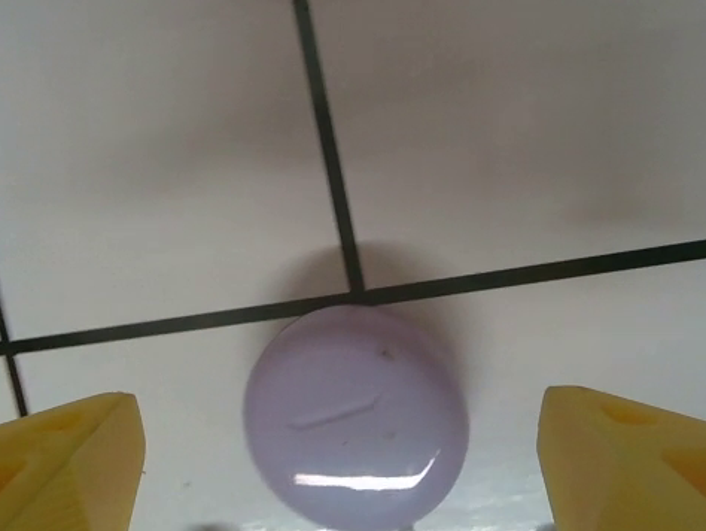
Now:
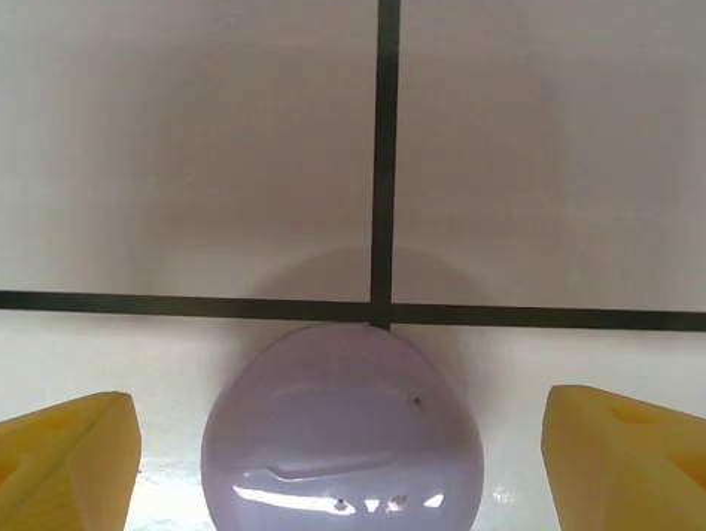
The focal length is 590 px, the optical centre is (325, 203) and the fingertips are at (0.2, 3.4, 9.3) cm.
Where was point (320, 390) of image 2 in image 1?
[306, 359]
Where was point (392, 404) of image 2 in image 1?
[363, 360]
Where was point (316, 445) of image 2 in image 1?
[312, 402]
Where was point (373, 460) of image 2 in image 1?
[356, 407]
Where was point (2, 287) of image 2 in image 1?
[88, 327]
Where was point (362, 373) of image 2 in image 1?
[337, 340]
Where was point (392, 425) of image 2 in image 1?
[368, 377]
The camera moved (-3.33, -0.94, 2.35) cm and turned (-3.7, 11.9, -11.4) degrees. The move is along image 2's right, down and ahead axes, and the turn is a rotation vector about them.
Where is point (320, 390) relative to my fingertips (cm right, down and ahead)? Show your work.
Match in image 1: (306, 359)
Lens distortion: small
Without the rotation = (306, 359) rotated by (3.7, -11.9, 11.4) degrees = (155, 304)
Disparity in x = 155 - 320 = -165 px
Pixels from centre = 155 - 325 = -170 px
Depth = (focal length * move right - pixels from centre * move ahead) / disparity = (590 * (-3.33) - (-170) * 2.35) / (-165) = (-1964.7 - (-399.5)) / (-165) = -1565.2 / (-165) = 9.5 cm
Right of the camera = (x - centre x) * depth / focal length = (320 - 325) * 9.5 / 590 = -0.1 cm
Down from the camera = (y - centre y) * depth / focal length = (390 - 203) * 9.5 / 590 = 3.0 cm
From the fingertips = (right, down, depth) - fingertips = (-0.1, 3.0, 9.5) - (0.2, 3.4, 9.3) = (-0.3, -0.4, 0.2) cm
Between the fingers? yes
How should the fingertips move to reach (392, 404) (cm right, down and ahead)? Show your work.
Match in image 1: (363, 360)
Lens distortion: small
Without the rotation = (363, 360) rotated by (3.7, -11.9, 11.4) degrees = (213, 314)
Disparity in x = 213 - 392 = -179 px
Pixels from centre = 213 - 325 = -112 px
Depth = (focal length * move right - pixels from centre * move ahead) / disparity = (590 * (-3.33) - (-112) * 2.35) / (-179) = (-1964.7 - (-263.2)) / (-179) = -1701.5 / (-179) = 9.5 cm
Right of the camera = (x - centre x) * depth / focal length = (392 - 325) * 9.5 / 590 = 1.1 cm
Down from the camera = (y - centre y) * depth / focal length = (404 - 203) * 9.5 / 590 = 3.2 cm
From the fingertips = (right, down, depth) - fingertips = (1.1, 3.2, 9.5) - (0.2, 3.4, 9.3) = (0.9, -0.2, 0.2) cm
Between the fingers? yes
